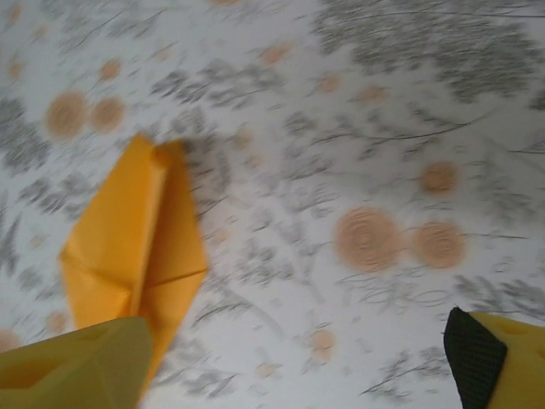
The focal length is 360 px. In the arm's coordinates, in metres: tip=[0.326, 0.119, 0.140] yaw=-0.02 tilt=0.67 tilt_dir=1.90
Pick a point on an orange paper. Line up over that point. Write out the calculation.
Orange paper: at (133, 256)
Spot straight below the gripper: (354, 291)
Error right in the picture ≈ -0.137 m
Error up in the picture ≈ 0.022 m
Picture right, in the arm's axes = (cos(yaw), sin(yaw)) = (cos(-0.02), sin(-0.02)) = (1.000, -0.020)
Picture up, in the arm's axes = (-sin(yaw), cos(yaw)) = (0.020, 1.000)
Move = error right * picture right + error up * picture up = -0.137 * (1.000, -0.020) + 0.022 * (0.020, 1.000) = (-0.137, 0.025) m
New position = tip + move = (0.326, 0.119) + (-0.137, 0.025) = (0.189, 0.144) m
Length of the move = sqrt((-0.137)^2 + 0.025^2) = 0.139 m
Already lined up (within 0.02 m)? 0.139 >= 0.02, so no
